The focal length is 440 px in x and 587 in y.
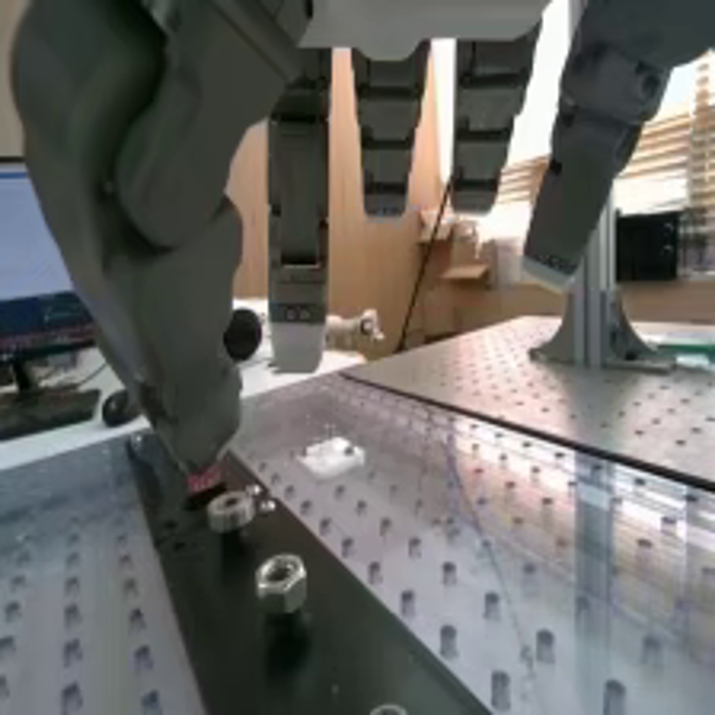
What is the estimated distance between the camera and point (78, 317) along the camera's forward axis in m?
0.94

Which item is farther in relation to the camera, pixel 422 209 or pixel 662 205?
pixel 422 209

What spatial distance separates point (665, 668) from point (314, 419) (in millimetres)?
309

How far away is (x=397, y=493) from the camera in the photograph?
26.7 centimetres

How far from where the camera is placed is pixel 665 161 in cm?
223.6

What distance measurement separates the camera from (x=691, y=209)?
2.12m

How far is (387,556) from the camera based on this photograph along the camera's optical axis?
21.2 cm

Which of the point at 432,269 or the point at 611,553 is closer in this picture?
the point at 611,553

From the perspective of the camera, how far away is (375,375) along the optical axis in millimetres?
533

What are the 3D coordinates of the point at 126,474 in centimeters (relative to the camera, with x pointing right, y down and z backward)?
(-19.0, 7.2, -34.9)

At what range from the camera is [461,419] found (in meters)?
0.36

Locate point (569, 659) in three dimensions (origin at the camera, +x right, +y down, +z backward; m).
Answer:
(0.071, 0.078, -0.149)

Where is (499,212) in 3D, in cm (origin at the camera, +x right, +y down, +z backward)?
(96.3, -76.0, -306.0)

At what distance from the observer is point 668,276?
2.06m

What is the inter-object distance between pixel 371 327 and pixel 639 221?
5.122 feet

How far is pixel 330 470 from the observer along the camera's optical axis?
0.30m

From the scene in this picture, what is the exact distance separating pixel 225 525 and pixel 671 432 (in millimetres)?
291

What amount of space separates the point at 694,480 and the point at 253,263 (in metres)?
2.66

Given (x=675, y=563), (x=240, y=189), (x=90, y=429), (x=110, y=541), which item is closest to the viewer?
(x=675, y=563)

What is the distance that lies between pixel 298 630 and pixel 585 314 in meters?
0.41

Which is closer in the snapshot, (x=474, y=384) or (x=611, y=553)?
(x=611, y=553)

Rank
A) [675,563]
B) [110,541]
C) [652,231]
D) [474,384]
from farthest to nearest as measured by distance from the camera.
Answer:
1. [652,231]
2. [474,384]
3. [110,541]
4. [675,563]

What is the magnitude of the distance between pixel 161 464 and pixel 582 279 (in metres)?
0.42
